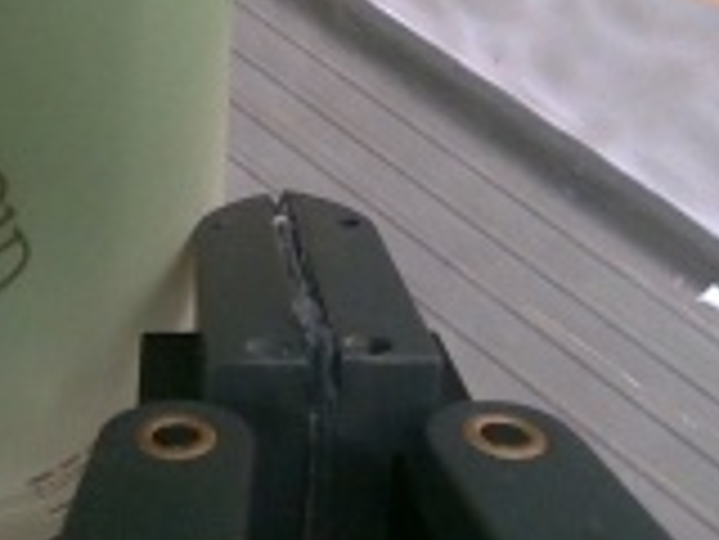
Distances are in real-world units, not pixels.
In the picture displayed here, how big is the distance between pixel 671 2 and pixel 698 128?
29 mm

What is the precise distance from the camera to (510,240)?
0.651 ft

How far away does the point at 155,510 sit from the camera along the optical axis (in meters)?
0.064

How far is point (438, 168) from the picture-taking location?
0.664 ft

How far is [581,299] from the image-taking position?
7.71 inches

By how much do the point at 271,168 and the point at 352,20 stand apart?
4.1cm

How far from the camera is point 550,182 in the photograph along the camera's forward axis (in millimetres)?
204

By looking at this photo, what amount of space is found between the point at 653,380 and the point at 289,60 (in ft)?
0.312

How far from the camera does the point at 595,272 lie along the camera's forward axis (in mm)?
198

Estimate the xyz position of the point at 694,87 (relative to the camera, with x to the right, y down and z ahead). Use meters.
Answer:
(0.057, -0.032, 0.182)

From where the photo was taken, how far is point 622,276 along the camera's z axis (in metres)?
0.199

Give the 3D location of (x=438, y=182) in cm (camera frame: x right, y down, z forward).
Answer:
(1.5, -1.8, 20.1)

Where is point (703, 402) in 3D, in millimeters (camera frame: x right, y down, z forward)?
(61, 24, 191)

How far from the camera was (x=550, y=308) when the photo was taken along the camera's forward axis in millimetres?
194

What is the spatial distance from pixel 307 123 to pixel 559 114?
0.167 feet

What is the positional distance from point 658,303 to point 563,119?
0.041m

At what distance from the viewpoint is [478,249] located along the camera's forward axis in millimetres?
197
